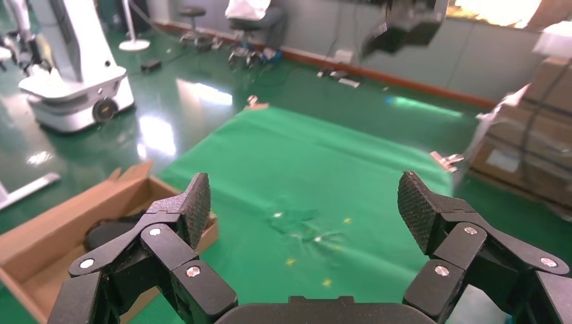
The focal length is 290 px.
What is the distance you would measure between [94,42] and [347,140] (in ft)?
6.018

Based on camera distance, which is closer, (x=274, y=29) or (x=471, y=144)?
(x=471, y=144)

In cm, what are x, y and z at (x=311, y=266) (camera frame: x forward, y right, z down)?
(48.6, 4.1, 16.7)

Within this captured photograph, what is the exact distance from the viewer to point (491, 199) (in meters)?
1.617

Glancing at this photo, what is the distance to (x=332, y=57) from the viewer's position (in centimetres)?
304.3

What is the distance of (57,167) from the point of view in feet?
5.382

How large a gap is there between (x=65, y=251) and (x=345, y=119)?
2.090 meters

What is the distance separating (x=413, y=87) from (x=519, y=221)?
5.487 ft

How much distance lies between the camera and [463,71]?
250.4cm

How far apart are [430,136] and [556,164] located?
2.584 feet

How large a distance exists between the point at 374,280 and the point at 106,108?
6.992ft

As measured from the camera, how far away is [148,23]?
371.0 cm

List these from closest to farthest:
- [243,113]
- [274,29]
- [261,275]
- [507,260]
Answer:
1. [507,260]
2. [261,275]
3. [243,113]
4. [274,29]

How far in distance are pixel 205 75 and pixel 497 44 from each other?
2495 mm

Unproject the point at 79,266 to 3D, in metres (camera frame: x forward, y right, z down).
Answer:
(0.090, -0.065, 0.032)

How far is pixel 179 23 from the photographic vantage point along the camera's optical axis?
3.737 m

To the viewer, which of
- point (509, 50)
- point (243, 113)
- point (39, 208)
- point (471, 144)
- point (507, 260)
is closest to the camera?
point (507, 260)

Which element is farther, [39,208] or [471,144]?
[471,144]

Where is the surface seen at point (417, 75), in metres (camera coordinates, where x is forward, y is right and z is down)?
(2.731, 1.226, -0.839)

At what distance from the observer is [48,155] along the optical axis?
1706mm

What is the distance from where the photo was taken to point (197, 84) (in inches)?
104.05

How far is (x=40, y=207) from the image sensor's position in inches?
55.49

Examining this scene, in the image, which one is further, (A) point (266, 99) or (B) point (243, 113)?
(A) point (266, 99)
